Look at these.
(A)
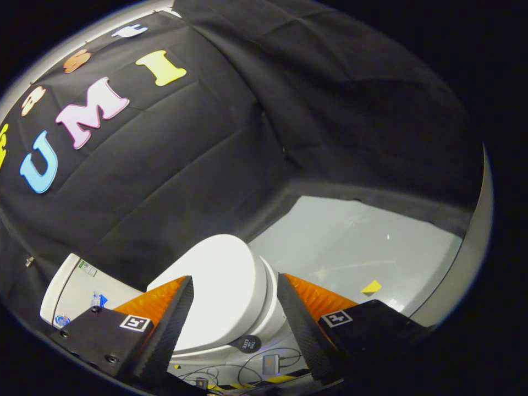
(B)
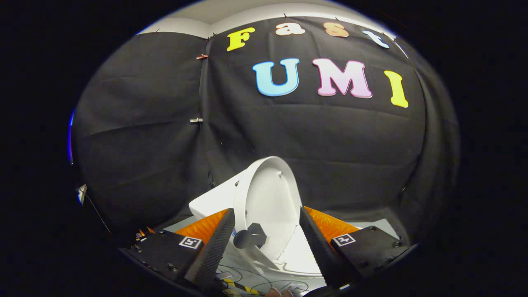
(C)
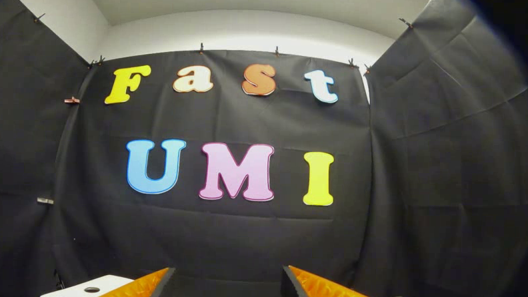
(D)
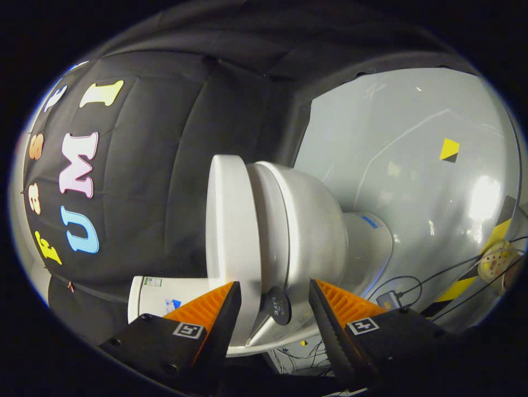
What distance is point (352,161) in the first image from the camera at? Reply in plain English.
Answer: Looks like 70.4 centimetres.
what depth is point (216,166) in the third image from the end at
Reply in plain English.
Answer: I'd estimate 120.8 centimetres.
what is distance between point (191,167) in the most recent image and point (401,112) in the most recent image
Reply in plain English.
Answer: 80.6 centimetres
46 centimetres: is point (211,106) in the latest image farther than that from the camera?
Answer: yes
